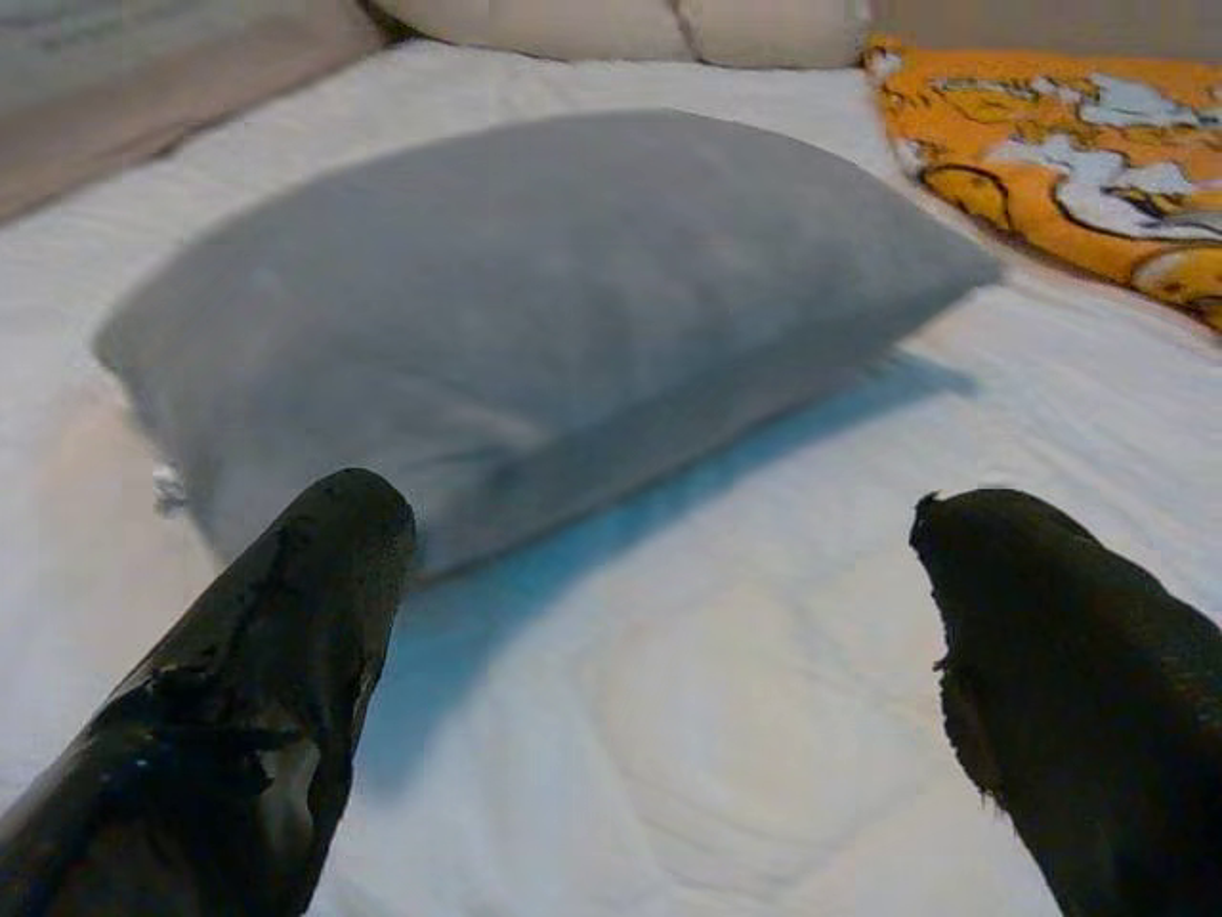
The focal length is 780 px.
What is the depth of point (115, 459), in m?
0.40
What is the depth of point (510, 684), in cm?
31.4
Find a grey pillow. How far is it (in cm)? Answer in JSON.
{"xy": [552, 287], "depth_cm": 28.2}
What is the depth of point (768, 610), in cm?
34.4
